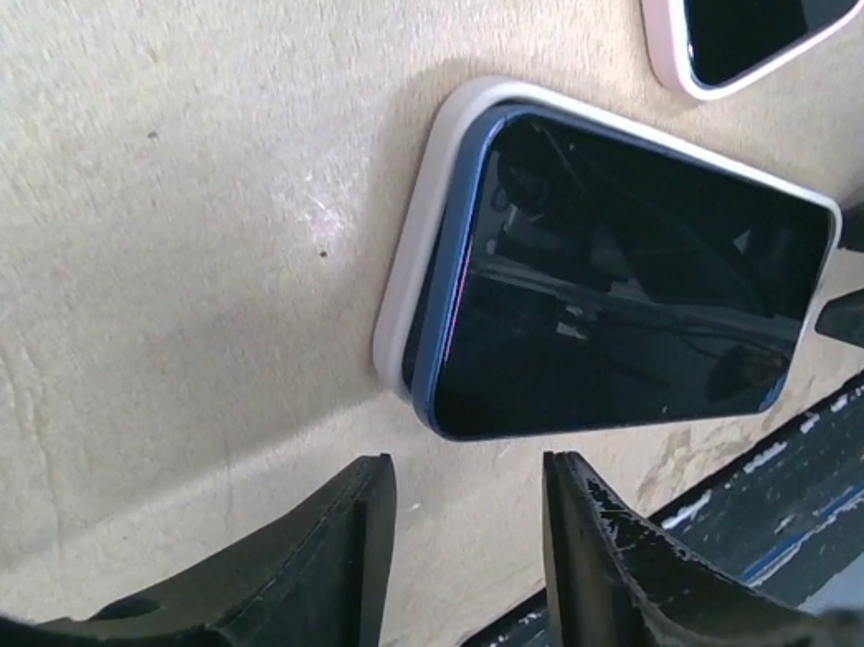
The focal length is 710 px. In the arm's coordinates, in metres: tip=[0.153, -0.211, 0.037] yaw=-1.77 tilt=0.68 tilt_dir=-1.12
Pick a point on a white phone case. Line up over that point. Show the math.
White phone case: at (489, 91)
Going straight down, the gripper lands at: (435, 433)
Gap right in the picture ~ 0.019 m
Gap up in the picture ~ 0.071 m
Picture right, in the arm's axes = (cos(yaw), sin(yaw)) = (cos(-1.77), sin(-1.77)) = (-0.198, -0.980)
Picture up, in the arm's axes = (-sin(yaw), cos(yaw)) = (0.980, -0.198)
Move = gap right * picture right + gap up * picture up = 0.019 * (-0.198, -0.980) + 0.071 * (0.980, -0.198) = (0.066, -0.033) m
Goal = tip + move = (0.153, -0.211) + (0.066, -0.033) = (0.219, -0.244) m
Length of the move = sqrt(0.066**2 + (-0.033)**2) = 0.074 m
Lined up to begin with (within 0.02 m)? 0.074 >= 0.02, so no
